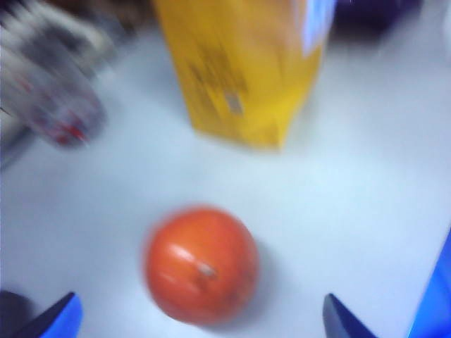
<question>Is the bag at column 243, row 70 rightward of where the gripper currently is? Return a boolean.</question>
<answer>True</answer>
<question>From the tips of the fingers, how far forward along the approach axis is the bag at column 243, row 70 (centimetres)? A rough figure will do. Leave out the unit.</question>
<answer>17</answer>
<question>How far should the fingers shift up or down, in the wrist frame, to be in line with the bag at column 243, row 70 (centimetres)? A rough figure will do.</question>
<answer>3 up</answer>
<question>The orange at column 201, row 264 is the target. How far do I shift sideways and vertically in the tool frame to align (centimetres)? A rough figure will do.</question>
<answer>1 left / 6 down</answer>
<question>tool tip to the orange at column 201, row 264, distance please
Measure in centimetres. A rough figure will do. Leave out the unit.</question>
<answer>9</answer>
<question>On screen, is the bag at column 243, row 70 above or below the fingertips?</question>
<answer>Above</answer>
